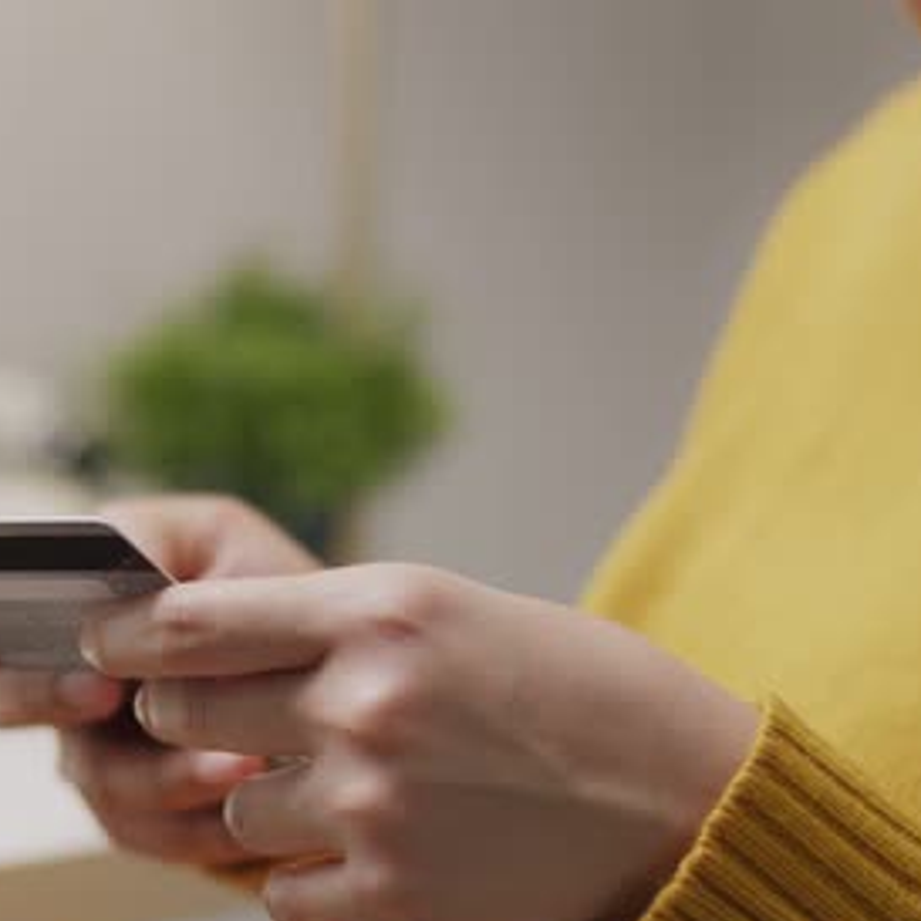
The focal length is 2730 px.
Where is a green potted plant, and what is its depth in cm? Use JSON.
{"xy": [271, 399], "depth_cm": 135.3}
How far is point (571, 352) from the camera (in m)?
1.774
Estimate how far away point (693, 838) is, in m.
0.643
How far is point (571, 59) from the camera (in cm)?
172.4
